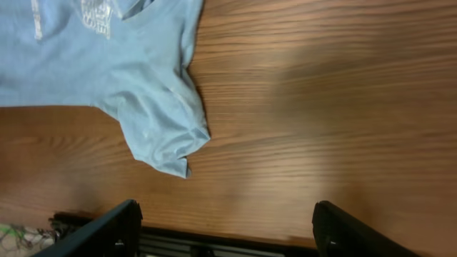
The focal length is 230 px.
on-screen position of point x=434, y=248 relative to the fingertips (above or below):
Below.
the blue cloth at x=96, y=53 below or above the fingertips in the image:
Above.
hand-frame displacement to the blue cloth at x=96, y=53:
Left by 0.211 m; up by 0.027 m; forward by 0.310 m.
